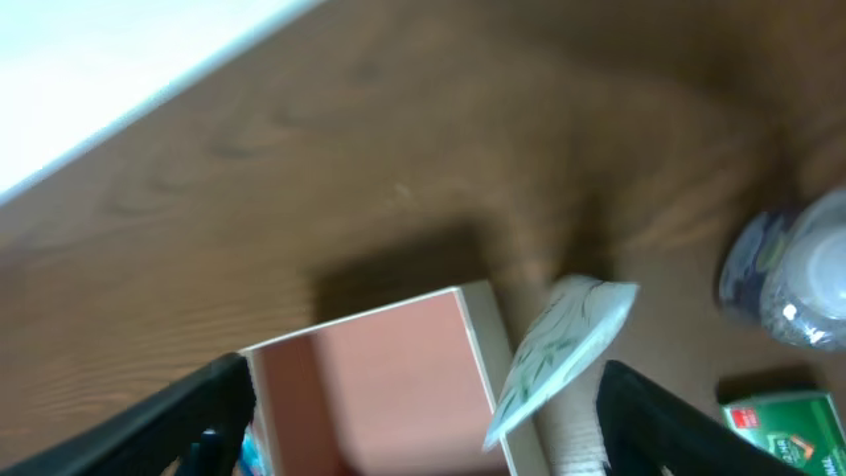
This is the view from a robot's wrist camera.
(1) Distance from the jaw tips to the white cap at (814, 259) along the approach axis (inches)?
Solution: 3.7 in
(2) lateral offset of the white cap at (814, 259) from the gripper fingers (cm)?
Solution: 17.2 cm right
